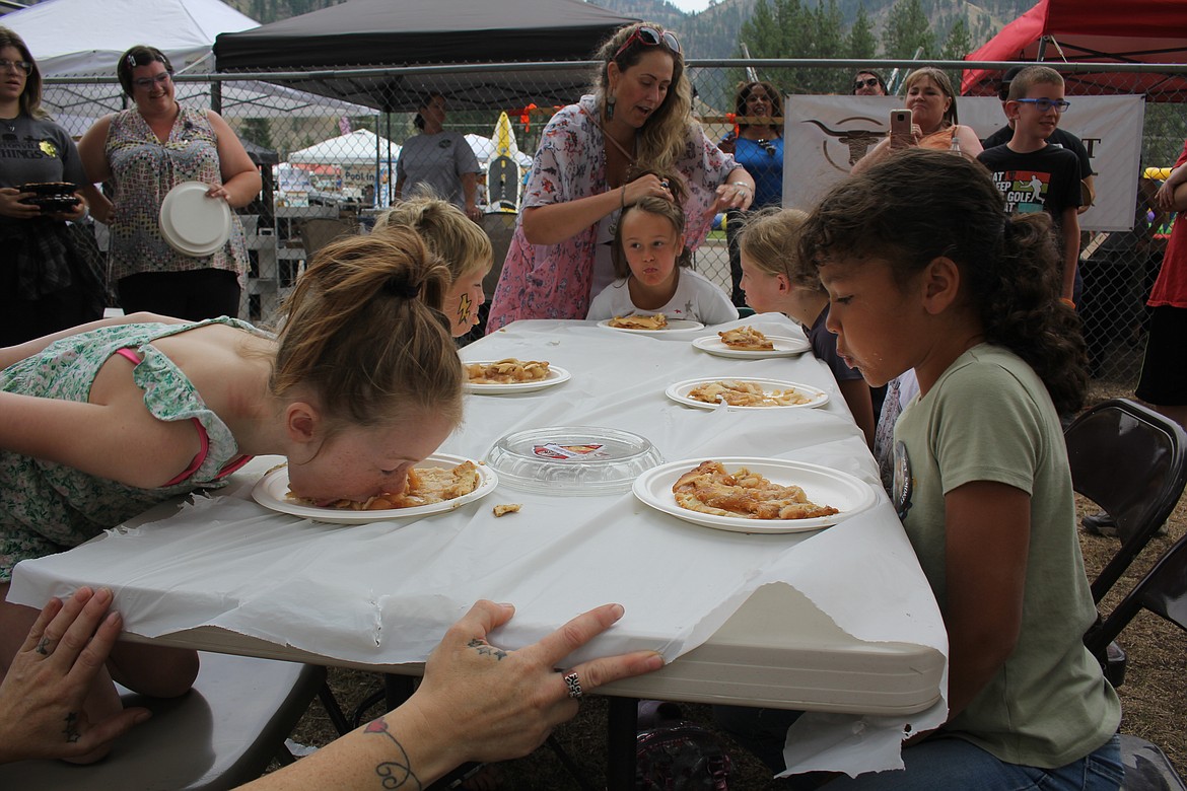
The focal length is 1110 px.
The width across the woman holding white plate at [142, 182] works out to 0.49 metres.
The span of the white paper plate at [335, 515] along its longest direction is 0.27 metres.
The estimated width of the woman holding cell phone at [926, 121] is 0.39 metres.
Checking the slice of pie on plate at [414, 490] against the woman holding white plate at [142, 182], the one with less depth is the slice of pie on plate.
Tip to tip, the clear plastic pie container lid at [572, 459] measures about 0.23 metres.
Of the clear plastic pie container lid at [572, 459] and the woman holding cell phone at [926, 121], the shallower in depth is the clear plastic pie container lid.
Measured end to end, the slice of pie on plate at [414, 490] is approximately 0.23 metres.
